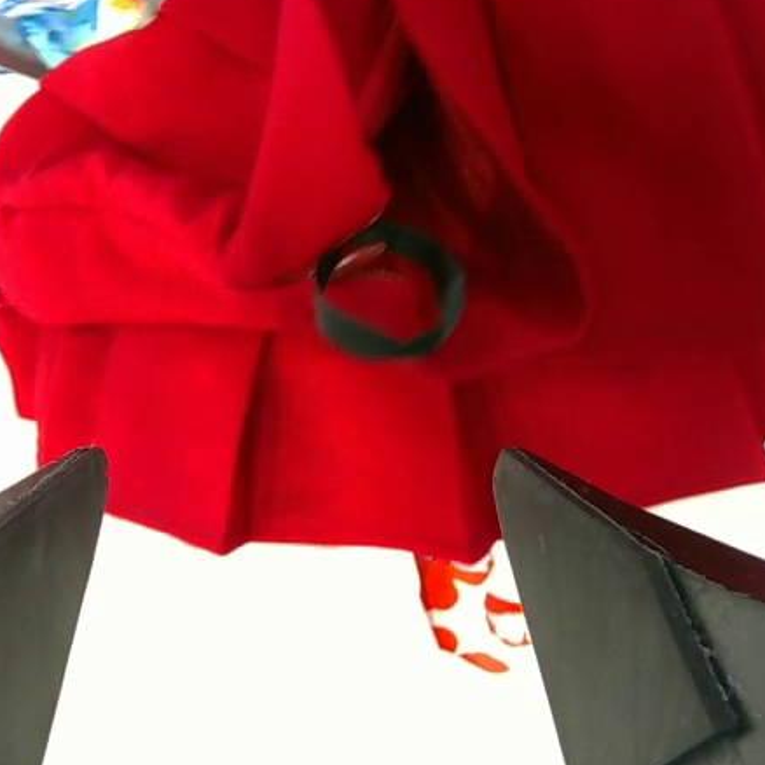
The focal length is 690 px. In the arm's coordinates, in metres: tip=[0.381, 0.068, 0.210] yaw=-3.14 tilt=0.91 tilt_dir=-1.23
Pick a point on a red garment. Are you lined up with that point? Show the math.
Red garment: at (620, 124)
Going straight down, the gripper lands at: (391, 427)
Offset right in the image ~ 0.064 m
Offset up in the image ~ 0.078 m
Image right, in the arm's axes = (cos(yaw), sin(yaw)) = (cos(-3.14), sin(-3.14)) = (-1.000, -0.002)
Image up, in the arm's axes = (-sin(yaw), cos(yaw)) = (0.002, -1.000)
Move = offset right * image right + offset up * image up = 0.064 * (-1.000, -0.002) + 0.078 * (0.002, -1.000) = (-0.064, -0.078) m
New position = tip + move = (0.381, 0.068) + (-0.064, -0.078) = (0.317, -0.010) m
Length of the move = sqrt((-0.064)**2 + (-0.078)**2) = 0.101 m
Lined up (within 0.02 m)? 0.101 >= 0.02, so no
